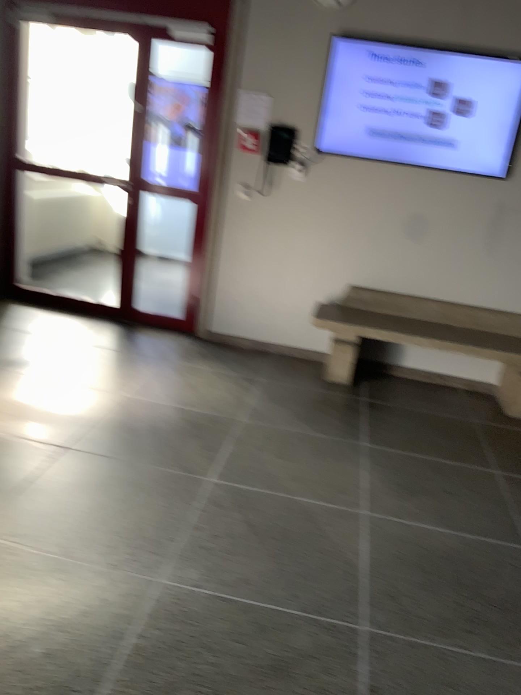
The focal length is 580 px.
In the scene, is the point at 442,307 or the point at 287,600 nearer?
the point at 287,600

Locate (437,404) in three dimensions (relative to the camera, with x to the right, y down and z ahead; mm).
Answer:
(1170, 394, 3896)

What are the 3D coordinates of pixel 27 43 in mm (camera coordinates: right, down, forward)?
(-1720, -2213, 4277)

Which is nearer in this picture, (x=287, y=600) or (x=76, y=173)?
(x=287, y=600)

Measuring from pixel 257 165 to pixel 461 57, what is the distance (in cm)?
148

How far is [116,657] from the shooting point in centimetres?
166

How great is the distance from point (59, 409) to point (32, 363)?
672 millimetres

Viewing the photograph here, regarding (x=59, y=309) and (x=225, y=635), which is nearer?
(x=225, y=635)

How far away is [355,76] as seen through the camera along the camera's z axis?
3818mm

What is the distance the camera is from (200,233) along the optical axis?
14.4 feet

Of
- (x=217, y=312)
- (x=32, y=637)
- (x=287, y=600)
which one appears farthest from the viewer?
(x=217, y=312)

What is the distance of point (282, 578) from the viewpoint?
2064mm

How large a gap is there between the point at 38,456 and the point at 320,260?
246 cm

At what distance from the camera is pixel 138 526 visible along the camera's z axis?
2217mm

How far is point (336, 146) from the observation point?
13.0ft

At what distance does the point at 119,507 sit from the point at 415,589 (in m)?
1.16

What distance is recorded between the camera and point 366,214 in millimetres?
4117

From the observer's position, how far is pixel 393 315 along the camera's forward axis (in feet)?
13.3

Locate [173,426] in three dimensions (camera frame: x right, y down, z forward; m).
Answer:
(-0.46, 0.42, 3.04)

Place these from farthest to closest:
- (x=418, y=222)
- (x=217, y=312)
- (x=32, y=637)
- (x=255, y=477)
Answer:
(x=217, y=312) > (x=418, y=222) > (x=255, y=477) > (x=32, y=637)

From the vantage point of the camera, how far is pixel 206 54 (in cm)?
402

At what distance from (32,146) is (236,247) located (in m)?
1.79

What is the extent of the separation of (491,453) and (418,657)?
173 cm
